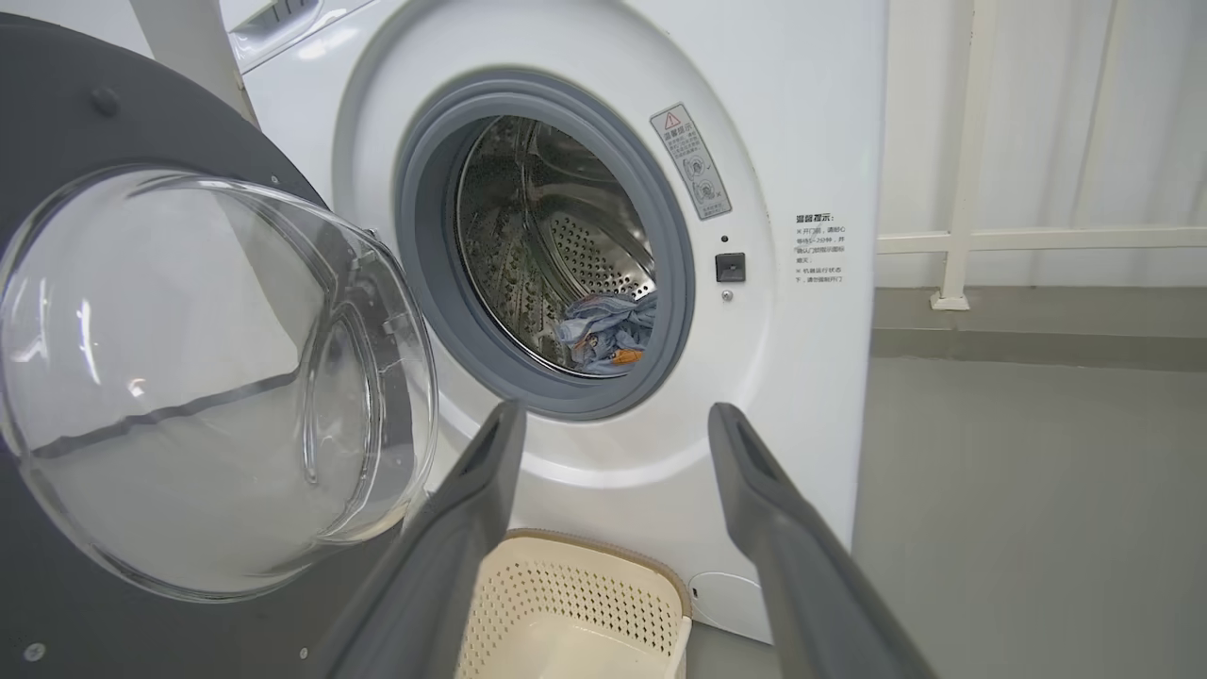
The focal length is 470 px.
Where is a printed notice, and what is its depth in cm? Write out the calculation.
Location: (818, 251)
Endpoints: (819, 213), (819, 283)
Apparent size = 283 - 213 = 70 px
Actual size ≈ 4.5 cm
Distance from the camera = focal length · actual size / apparent size = 470 · 4.5 / 70 = 30.2 cm
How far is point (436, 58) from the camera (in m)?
0.369
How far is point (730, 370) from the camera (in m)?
0.385
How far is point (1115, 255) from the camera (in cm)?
90.4
